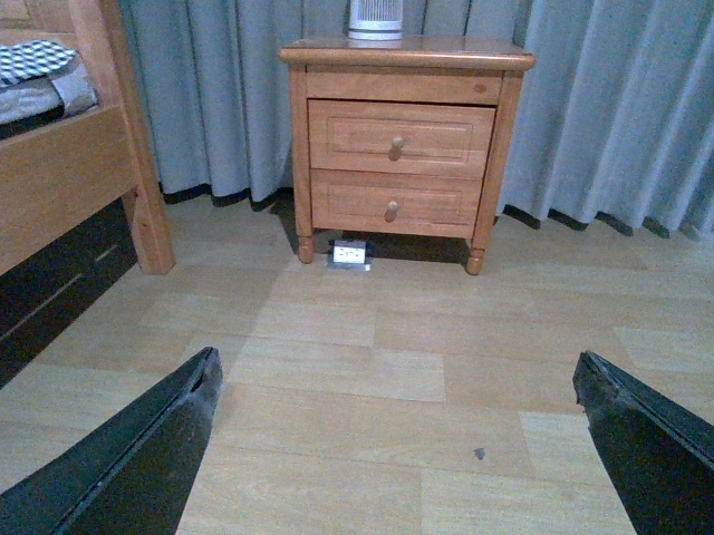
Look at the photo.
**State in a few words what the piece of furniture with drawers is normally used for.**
Storing things

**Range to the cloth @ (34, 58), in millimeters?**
Approx. 719 millimeters.

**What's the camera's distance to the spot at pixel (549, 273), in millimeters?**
Approx. 1131 millimeters.

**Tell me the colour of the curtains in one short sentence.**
The curtains are blue-grey.

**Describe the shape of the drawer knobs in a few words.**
Small and round

